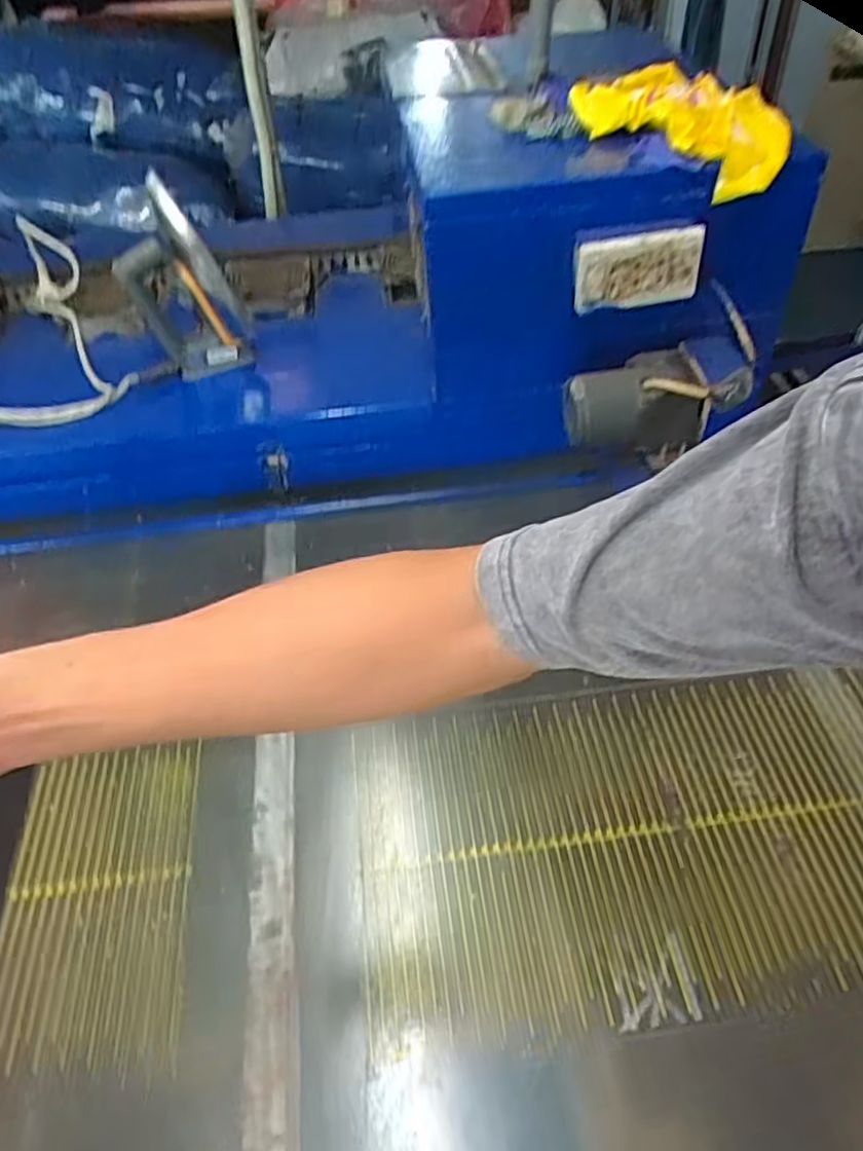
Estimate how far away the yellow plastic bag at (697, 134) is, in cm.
85.2
